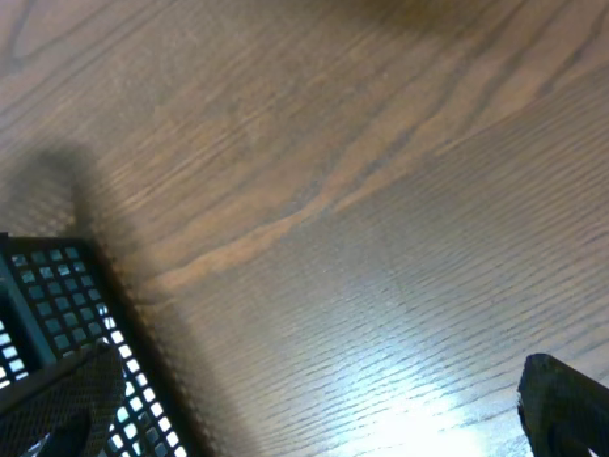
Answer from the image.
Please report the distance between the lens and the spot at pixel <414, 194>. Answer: 26.9 cm
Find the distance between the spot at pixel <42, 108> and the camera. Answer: 35.5 cm
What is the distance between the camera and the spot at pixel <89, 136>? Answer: 34.4 cm
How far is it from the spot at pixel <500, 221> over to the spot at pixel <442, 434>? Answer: 14.5 cm
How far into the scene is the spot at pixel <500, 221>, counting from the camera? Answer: 25.5 cm
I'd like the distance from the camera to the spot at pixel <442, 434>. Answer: 27.9 cm
